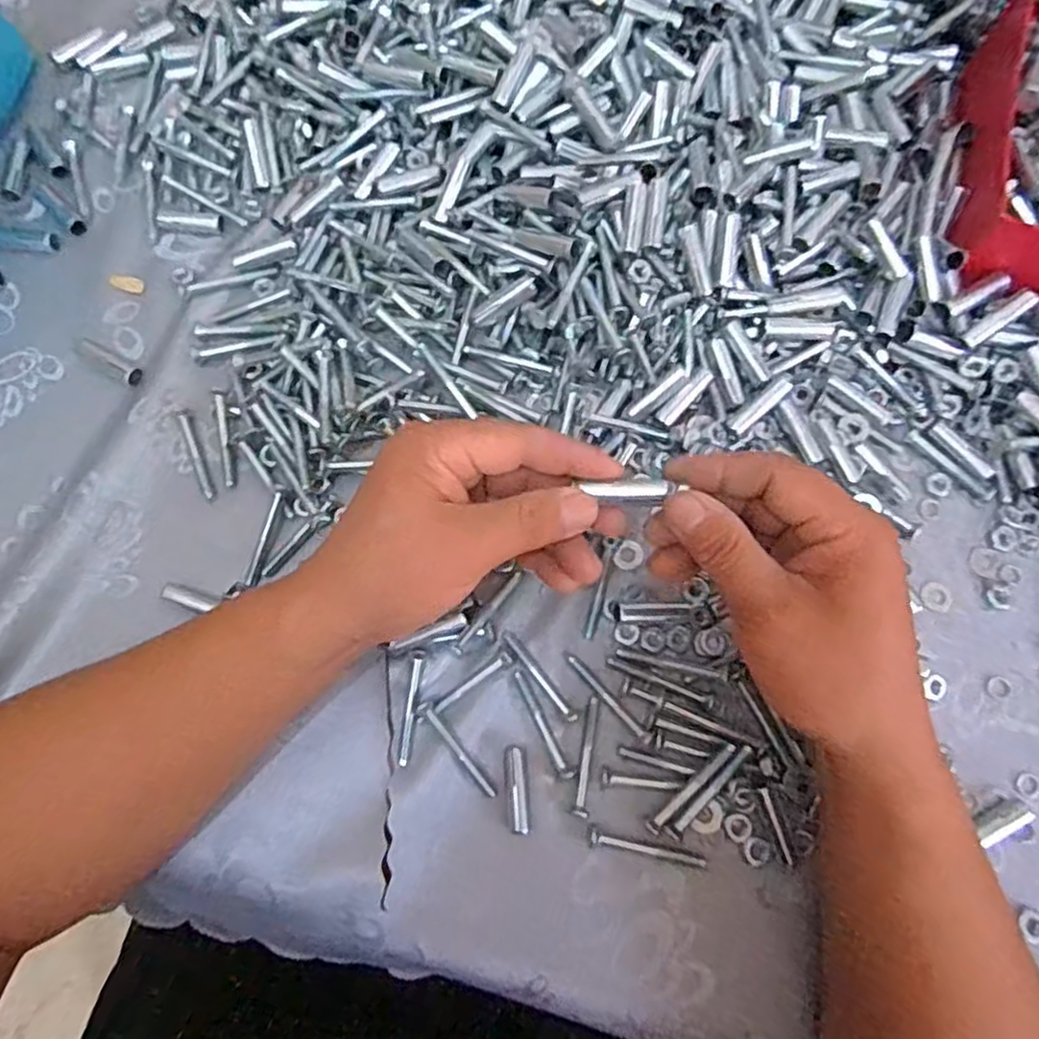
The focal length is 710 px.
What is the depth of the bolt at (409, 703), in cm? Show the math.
Opposite edges: (419, 652), (401, 769)
Physical size ~ 5.9 cm
Size in pixels = sqrt((419 - 401)**2 + (769 - 652)**2) = 118 px
Distance from the camera = focal length * physical size / size in pixels = 710 * 5.9 / 118 = 35.5 cm
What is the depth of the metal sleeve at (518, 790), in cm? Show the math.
Opposite edges: (514, 744), (519, 834)
Physical size ~ 4.3 cm
Size in pixels = sqrt((519 - 514)**2 + (834 - 744)**2) = 90 px
Distance from the camera = focal length * physical size / size in pixels = 710 * 4.3 / 90 = 33.9 cm
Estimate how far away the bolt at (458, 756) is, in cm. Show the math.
Opposite edges: (422, 704), (494, 797)
Physical size ~ 5.8 cm
Size in pixels = sqrt((494 - 422)**2 + (797 - 704)**2) = 118 px
Distance from the camera = focal length * physical size / size in pixels = 710 * 5.8 / 118 = 34.9 cm
